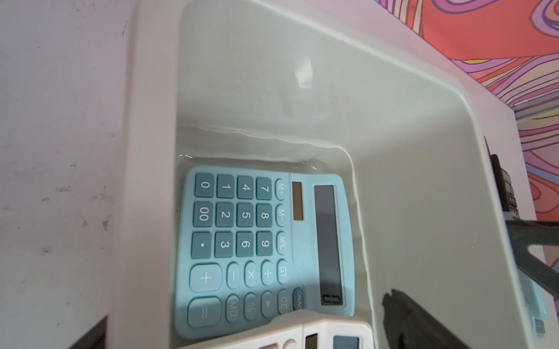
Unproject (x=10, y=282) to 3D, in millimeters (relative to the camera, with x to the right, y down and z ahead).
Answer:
(-164, 61, 143)

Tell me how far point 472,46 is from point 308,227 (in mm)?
591

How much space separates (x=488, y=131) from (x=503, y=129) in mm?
85

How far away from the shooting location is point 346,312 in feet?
0.709

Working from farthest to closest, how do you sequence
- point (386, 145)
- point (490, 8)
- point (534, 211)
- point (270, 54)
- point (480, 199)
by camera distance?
point (534, 211), point (490, 8), point (386, 145), point (480, 199), point (270, 54)

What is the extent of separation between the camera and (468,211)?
0.606ft

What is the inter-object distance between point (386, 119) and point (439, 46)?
483mm

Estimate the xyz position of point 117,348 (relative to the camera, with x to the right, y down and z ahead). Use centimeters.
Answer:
(-3.8, 3.8, 5.7)

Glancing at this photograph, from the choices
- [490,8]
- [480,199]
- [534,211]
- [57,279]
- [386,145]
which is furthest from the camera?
[534,211]

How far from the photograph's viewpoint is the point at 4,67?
0.158m

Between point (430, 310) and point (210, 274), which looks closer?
point (210, 274)

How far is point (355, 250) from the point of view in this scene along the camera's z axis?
24.4cm

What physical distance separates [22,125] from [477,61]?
2.582 feet

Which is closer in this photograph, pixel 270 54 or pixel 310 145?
pixel 270 54

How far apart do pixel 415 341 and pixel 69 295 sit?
0.197 meters

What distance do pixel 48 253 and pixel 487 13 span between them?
2.345 ft

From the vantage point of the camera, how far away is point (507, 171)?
0.561 meters

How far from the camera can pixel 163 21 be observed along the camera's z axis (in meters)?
0.076

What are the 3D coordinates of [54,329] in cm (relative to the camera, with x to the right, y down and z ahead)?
(-14.1, 9.1, 14.9)

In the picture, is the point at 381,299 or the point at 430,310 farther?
the point at 381,299

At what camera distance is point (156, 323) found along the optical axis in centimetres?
6.2

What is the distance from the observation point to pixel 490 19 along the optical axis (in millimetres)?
484

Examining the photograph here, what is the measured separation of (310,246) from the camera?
0.215 meters
